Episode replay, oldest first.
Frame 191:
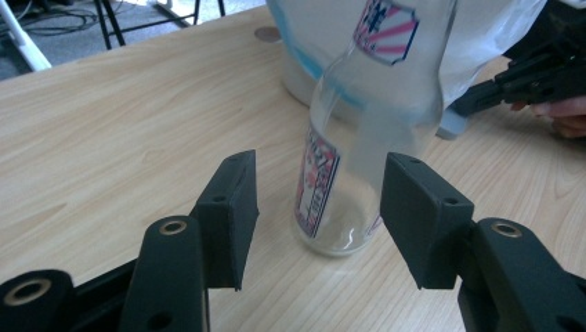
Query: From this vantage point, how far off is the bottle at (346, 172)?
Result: 15.1 centimeters
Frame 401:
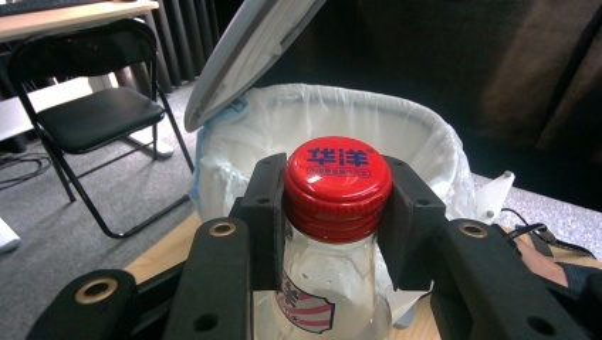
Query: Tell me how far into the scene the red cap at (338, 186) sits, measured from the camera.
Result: 8.4 centimeters
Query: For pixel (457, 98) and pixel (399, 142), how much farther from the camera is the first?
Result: 82.7 centimeters
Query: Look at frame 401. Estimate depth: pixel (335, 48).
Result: 133.6 centimeters
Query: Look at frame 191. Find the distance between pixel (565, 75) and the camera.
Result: 26.6 centimeters
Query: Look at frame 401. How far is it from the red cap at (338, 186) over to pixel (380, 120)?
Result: 27.5 centimeters
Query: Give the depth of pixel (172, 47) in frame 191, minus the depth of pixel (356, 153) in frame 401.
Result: 28.7 centimeters
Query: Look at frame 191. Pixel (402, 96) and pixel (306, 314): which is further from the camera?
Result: pixel (306, 314)
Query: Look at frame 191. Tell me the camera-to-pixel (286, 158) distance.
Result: 27.9 centimeters
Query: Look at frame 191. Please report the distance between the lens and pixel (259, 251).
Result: 21.9 centimeters
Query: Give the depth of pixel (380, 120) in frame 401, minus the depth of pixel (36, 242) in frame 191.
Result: 13.4 centimeters
